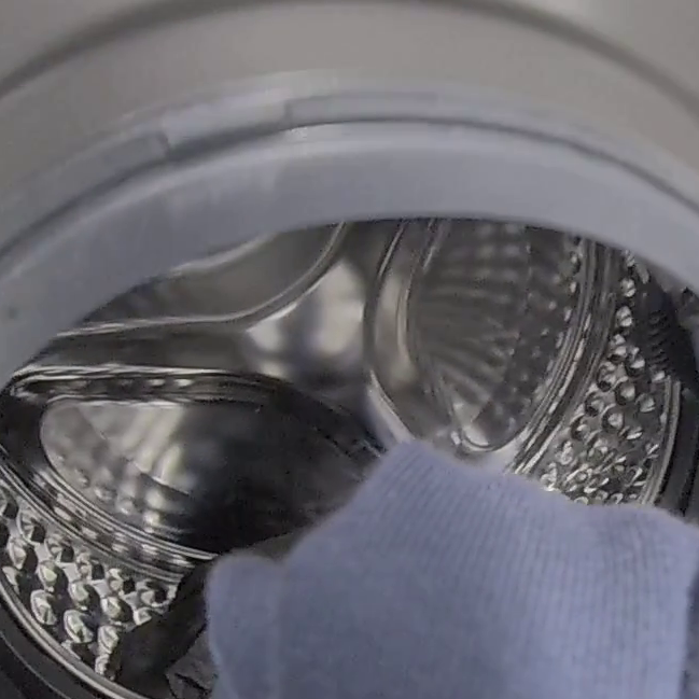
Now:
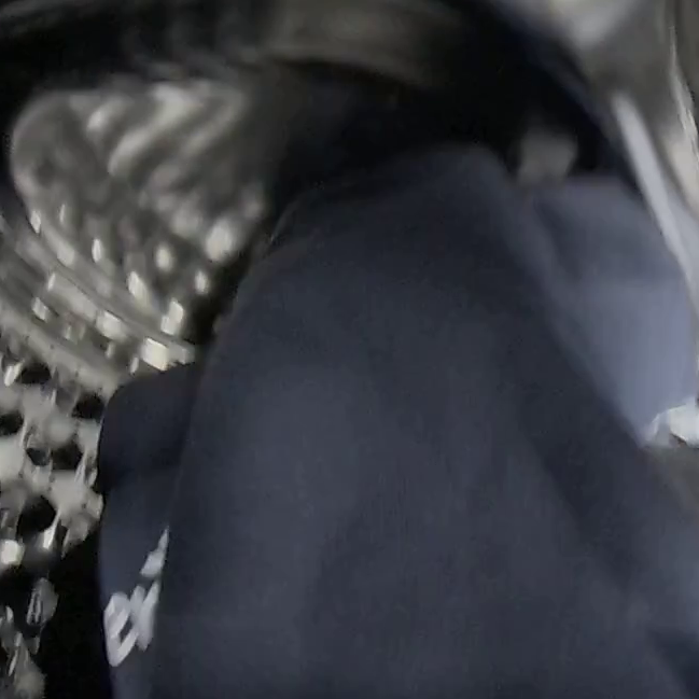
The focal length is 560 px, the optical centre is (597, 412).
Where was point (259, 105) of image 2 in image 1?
[187, 415]
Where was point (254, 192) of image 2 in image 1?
[183, 453]
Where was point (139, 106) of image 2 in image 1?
[124, 416]
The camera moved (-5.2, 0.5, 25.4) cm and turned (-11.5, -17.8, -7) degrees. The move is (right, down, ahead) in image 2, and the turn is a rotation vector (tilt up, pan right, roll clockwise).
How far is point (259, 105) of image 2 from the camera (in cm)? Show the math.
In image 1: (187, 415)
Lens distortion: too large to triangulate
Depth ≈ 16.7 cm
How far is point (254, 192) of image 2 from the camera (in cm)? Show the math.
In image 1: (183, 453)
Lens distortion: too large to triangulate
Depth ≈ 19.4 cm
